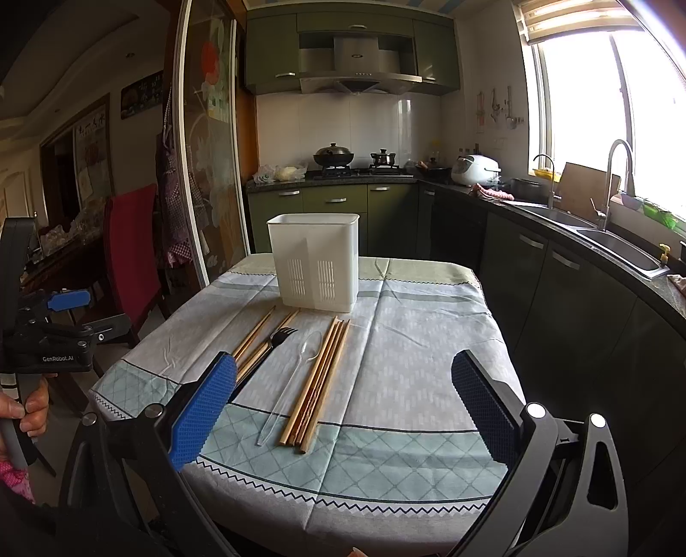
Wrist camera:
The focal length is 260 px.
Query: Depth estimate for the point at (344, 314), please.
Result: Estimated at 44.6cm.
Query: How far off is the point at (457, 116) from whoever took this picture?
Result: I'd say 176.5cm.
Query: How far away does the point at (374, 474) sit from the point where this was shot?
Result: About 20.0cm.
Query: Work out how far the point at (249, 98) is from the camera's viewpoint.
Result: Roughly 175.7cm.
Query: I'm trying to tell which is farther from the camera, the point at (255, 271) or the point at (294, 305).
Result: That would be the point at (255, 271).
